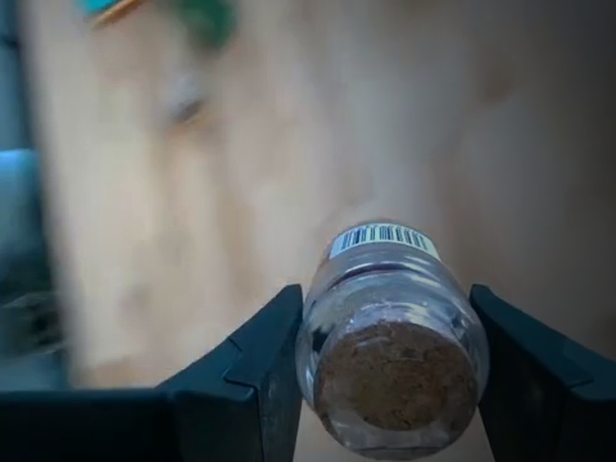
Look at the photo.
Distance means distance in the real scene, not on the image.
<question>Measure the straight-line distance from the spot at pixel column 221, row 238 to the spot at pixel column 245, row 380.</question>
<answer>roughly 29.7 cm</answer>
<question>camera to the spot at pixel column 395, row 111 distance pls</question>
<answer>roughly 33.0 cm</answer>
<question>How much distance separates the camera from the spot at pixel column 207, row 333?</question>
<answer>roughly 34.6 cm</answer>
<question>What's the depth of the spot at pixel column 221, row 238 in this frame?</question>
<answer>roughly 35.2 cm</answer>
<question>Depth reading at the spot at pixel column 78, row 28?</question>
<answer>roughly 40.2 cm</answer>
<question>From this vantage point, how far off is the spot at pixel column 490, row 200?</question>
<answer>roughly 30.7 cm</answer>
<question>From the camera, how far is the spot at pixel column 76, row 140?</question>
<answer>roughly 39.0 cm</answer>
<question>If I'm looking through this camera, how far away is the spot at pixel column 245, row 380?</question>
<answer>roughly 6.1 cm</answer>
